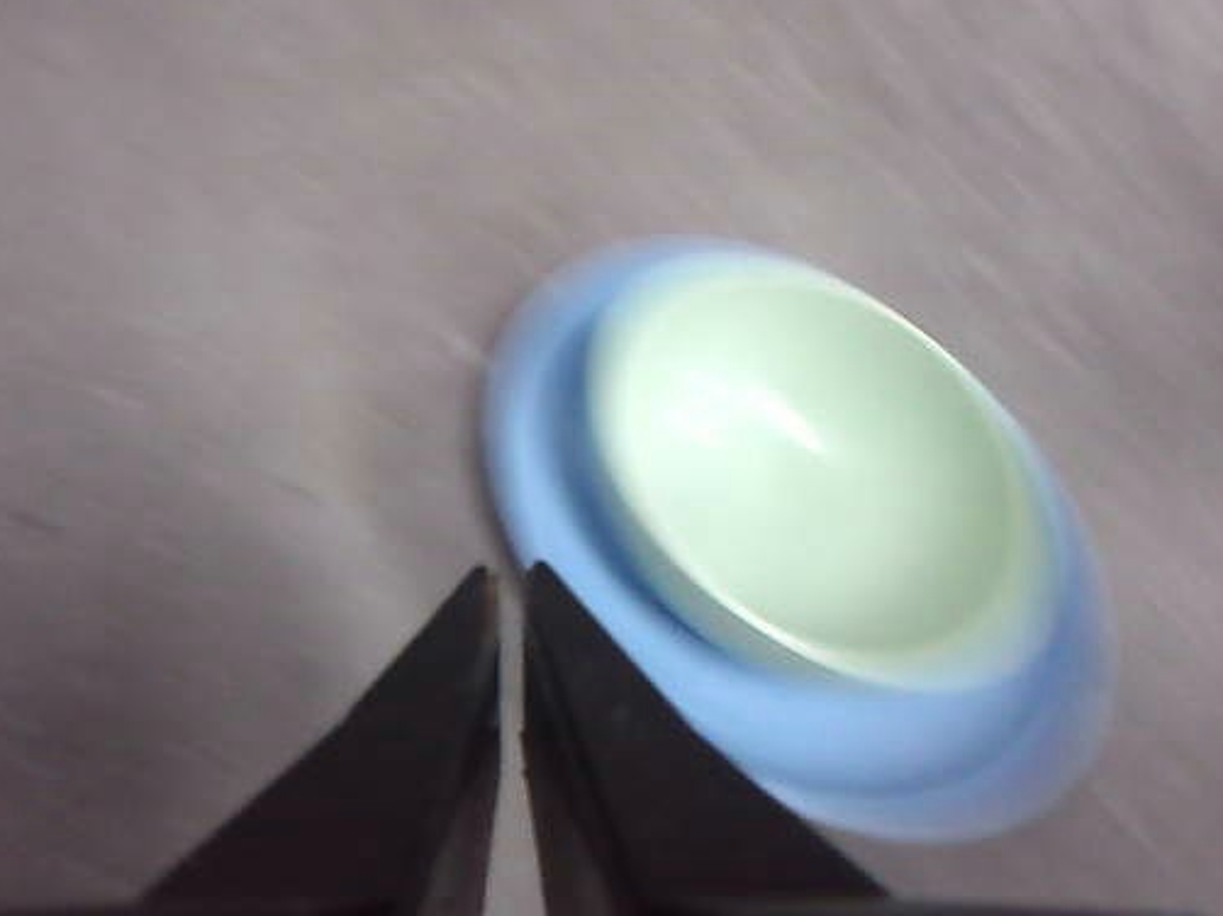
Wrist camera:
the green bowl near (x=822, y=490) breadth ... 134 mm.
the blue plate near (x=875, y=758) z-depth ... 330 mm.
